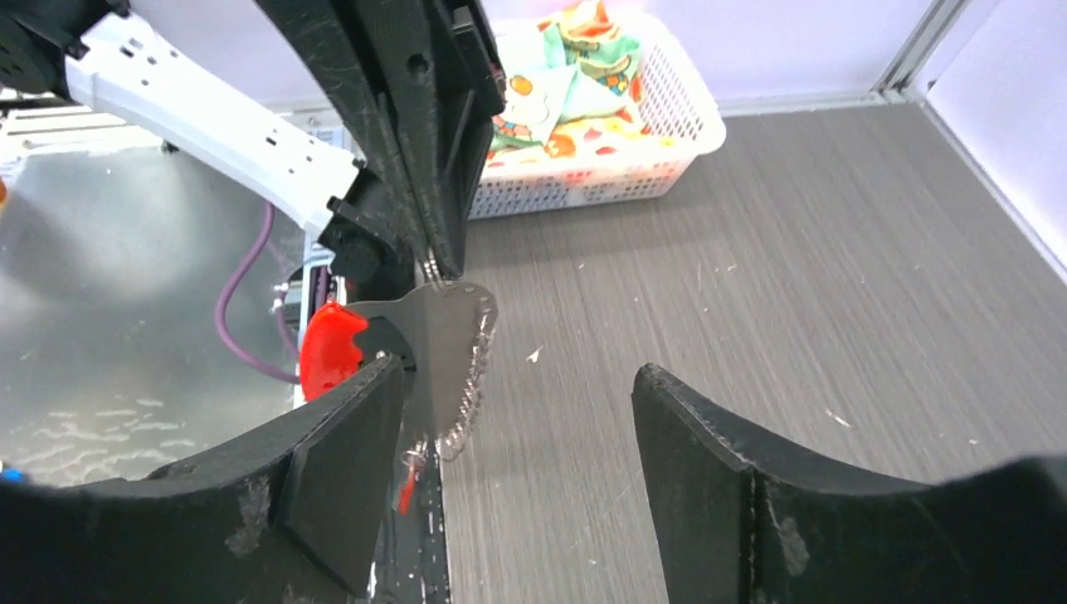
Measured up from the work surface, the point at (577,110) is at 60 millimeters.
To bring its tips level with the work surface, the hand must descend 343 millimeters.
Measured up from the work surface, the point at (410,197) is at 320 millimeters.
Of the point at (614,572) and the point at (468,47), the point at (614,572) is lower.
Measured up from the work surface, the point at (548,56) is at 95 millimeters.
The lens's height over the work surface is 480 millimeters.
